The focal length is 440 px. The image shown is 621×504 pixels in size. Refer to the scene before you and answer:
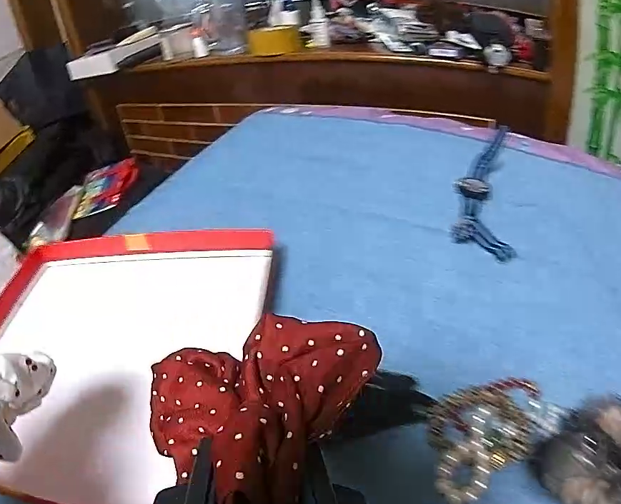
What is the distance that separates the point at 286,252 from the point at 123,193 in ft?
2.55

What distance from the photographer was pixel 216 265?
394 millimetres

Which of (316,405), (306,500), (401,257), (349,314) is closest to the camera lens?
(306,500)

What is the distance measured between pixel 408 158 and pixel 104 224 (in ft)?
2.52

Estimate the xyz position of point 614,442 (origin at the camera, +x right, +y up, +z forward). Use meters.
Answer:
(0.186, -0.099, 0.197)

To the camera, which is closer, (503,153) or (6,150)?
(503,153)

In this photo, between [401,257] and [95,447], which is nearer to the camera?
[95,447]

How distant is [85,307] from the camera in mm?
363

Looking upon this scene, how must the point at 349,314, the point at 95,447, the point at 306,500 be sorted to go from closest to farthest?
the point at 306,500 → the point at 95,447 → the point at 349,314

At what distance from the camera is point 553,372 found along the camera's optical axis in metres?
0.29

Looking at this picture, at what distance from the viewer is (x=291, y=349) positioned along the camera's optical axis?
123 millimetres

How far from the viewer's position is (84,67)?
1.04 meters

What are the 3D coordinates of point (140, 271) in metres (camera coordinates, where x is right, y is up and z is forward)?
(-0.161, -0.015, 0.396)

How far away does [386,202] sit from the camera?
48.0 centimetres

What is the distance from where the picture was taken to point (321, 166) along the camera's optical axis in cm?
55.9

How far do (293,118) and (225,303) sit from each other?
449 millimetres

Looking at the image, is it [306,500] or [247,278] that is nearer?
[306,500]

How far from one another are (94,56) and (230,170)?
0.76 m

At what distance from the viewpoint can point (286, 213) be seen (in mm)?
474

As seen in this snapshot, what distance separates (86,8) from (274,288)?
120.7 cm

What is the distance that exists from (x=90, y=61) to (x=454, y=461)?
1.22 m

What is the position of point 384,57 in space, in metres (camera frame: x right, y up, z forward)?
(0.144, 0.367, 0.758)

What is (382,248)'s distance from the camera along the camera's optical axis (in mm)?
413
